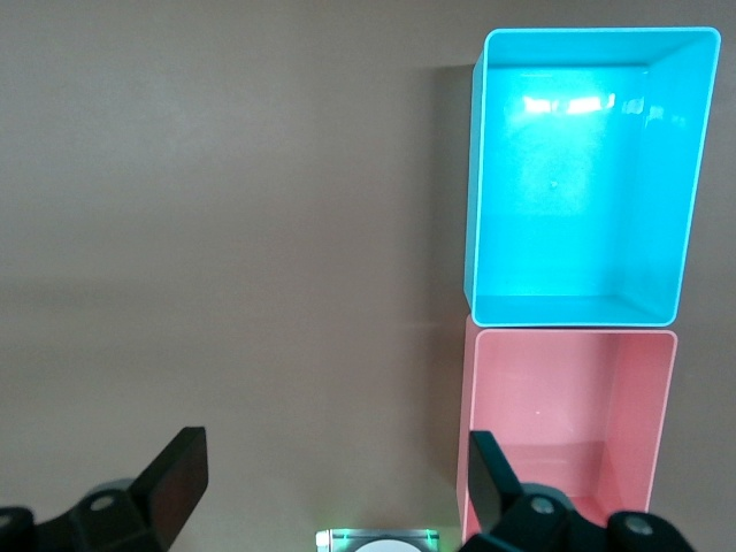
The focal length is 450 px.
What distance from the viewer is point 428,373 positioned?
0.645m

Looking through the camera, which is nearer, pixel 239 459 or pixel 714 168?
pixel 714 168

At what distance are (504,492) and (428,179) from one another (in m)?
0.504

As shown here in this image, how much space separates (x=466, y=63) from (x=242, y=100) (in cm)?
28.5

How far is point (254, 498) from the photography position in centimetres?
69.9

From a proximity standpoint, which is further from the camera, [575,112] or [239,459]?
[239,459]

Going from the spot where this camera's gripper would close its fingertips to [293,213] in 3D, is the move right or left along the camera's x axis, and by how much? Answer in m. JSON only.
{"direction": "left", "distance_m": 0.092}

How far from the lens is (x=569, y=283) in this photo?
611 mm

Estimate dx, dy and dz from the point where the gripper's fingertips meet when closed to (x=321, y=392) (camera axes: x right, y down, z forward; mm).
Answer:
(-62, 109, 491)

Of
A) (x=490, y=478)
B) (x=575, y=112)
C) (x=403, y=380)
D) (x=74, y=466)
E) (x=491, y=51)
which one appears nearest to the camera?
(x=490, y=478)

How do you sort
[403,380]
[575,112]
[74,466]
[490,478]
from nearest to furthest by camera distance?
1. [490,478]
2. [575,112]
3. [403,380]
4. [74,466]

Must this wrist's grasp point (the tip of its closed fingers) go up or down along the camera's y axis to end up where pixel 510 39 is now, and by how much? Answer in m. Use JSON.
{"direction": "up", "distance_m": 0.311}

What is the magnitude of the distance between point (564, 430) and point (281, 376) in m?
0.428

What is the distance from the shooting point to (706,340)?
0.627 metres

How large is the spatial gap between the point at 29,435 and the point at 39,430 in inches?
0.76

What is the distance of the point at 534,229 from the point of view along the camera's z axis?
59.5cm

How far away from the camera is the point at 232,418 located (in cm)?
66.6

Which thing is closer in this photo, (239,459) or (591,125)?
(591,125)

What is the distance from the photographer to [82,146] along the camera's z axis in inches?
22.72

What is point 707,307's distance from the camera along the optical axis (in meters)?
0.616

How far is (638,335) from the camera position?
1.912ft

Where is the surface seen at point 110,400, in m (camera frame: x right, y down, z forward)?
(-0.390, 0.185, 0.662)

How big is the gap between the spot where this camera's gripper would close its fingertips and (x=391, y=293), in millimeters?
457

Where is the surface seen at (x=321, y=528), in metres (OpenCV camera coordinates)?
(-0.080, 0.403, 0.711)

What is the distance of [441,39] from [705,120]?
305 mm

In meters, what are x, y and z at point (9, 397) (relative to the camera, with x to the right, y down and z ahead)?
(-0.543, 0.180, 0.663)

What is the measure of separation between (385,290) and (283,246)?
0.152 meters
